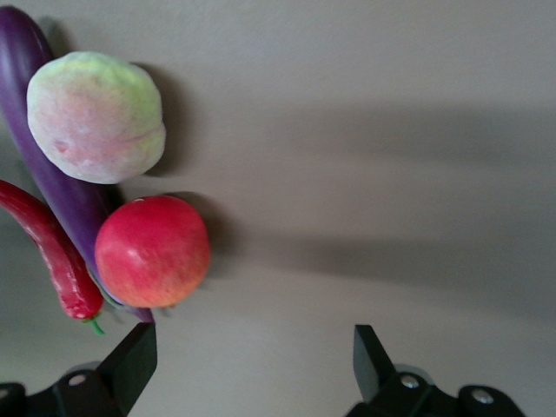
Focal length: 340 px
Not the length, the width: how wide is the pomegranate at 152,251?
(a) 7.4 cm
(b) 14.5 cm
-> a
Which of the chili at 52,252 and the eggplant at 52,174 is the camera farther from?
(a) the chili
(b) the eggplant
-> a
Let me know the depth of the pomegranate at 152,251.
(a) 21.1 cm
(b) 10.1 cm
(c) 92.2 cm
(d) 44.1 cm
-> a
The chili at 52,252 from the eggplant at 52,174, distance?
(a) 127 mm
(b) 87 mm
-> b
